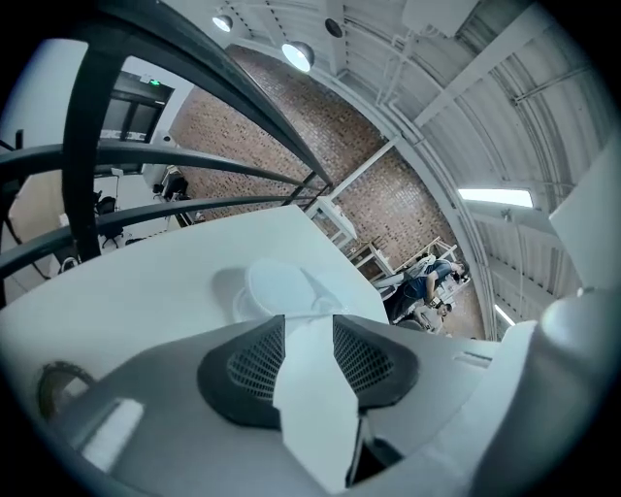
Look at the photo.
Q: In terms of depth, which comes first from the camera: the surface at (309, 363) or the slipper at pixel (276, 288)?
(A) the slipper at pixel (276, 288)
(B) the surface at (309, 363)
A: (B) the surface at (309, 363)
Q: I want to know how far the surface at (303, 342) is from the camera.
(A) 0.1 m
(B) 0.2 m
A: (B) 0.2 m
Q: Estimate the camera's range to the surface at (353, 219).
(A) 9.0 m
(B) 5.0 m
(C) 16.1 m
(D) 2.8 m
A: (D) 2.8 m
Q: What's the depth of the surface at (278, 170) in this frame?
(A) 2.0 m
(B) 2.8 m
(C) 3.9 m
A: (B) 2.8 m
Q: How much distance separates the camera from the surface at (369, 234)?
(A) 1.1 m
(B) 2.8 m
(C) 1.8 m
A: (B) 2.8 m
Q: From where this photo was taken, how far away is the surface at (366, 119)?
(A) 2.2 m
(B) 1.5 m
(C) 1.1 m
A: (A) 2.2 m
